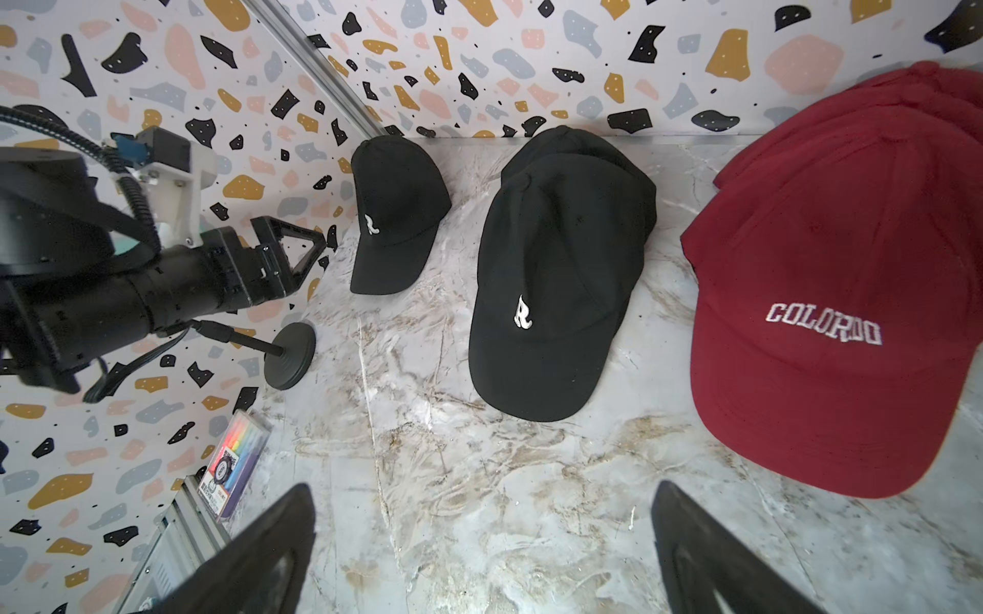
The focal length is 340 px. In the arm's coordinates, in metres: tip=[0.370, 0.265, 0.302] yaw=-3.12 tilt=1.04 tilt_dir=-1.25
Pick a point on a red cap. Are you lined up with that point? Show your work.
Red cap: at (834, 248)
Spot straight below the gripper: (627, 508)
Offset right in the picture ≈ 0.177 m
Offset up in the picture ≈ 0.147 m
Picture right, in the arm's axes = (cos(yaw), sin(yaw)) = (cos(-3.12), sin(-3.12)) = (-1.000, -0.022)
Picture up, in the arm's axes = (-sin(yaw), cos(yaw)) = (0.022, -1.000)
Move = offset right · picture right + offset up · picture up = 0.177 · (-1.000, -0.022) + 0.147 · (0.022, -1.000) = (-0.174, -0.151) m
New position = tip + move = (0.370, 0.265) + (-0.174, -0.151) = (0.196, 0.114) m
Distance to move = √((-0.174)² + (-0.151)²) = 0.230 m
Lined up (within 0.02 m)? 0.230 ≥ 0.02, so no
